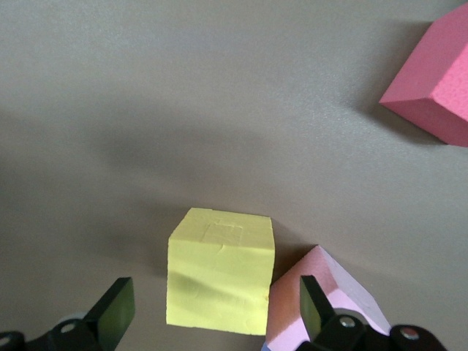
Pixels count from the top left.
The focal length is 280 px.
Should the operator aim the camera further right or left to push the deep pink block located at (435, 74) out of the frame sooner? left
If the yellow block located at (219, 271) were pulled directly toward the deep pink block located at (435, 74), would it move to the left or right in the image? right
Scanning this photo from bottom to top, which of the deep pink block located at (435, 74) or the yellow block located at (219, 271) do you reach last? the deep pink block
